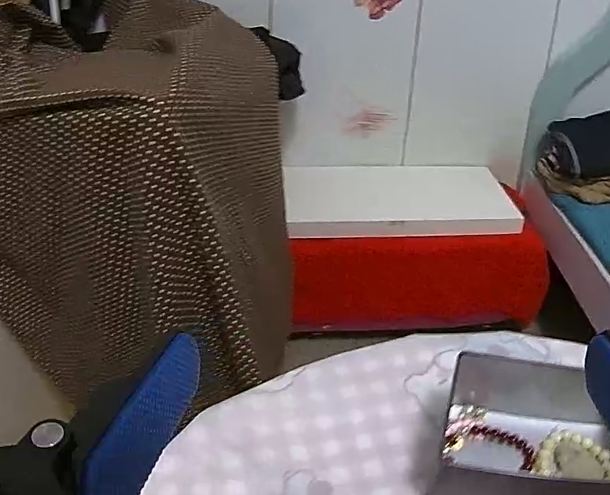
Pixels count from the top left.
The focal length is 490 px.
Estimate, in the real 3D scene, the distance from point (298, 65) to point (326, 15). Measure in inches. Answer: 6.3 inches
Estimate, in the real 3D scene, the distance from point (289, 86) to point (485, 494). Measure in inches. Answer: 40.4 inches
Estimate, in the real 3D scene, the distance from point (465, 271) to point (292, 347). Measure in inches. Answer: 20.1 inches
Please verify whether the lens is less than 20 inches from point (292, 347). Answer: no
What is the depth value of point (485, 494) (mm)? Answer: 255 millimeters
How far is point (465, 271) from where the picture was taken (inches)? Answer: 46.5 inches
